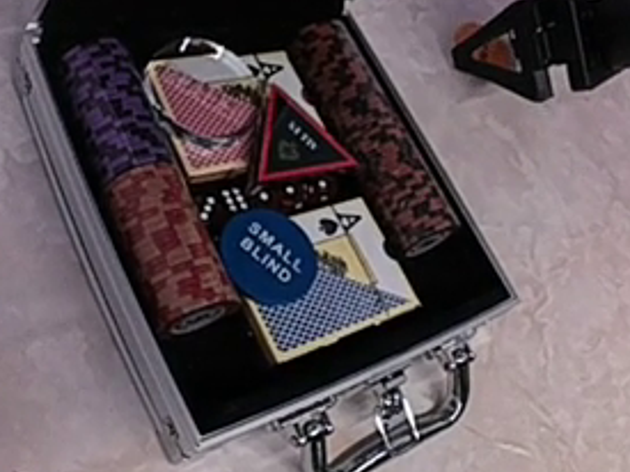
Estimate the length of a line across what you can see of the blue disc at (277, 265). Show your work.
Actual size ≈ 4.8 cm
Edge pixels: (231, 219), (305, 294)
Apparent size = √((305 − 231)² + (294 − 219)²) = 105 px
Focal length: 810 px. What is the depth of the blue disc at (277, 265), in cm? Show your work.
Distance from the camera = focal length × actual size / apparent size = 810 × 4.8 / 105 = 37.0 cm
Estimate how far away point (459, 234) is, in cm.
43.3
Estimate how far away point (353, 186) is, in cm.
42.6
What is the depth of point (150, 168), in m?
0.340
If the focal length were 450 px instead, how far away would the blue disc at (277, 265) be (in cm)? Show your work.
Distance from the camera = focal length × actual size / apparent size = 450 × 4.8 / 105 = 20.6 cm
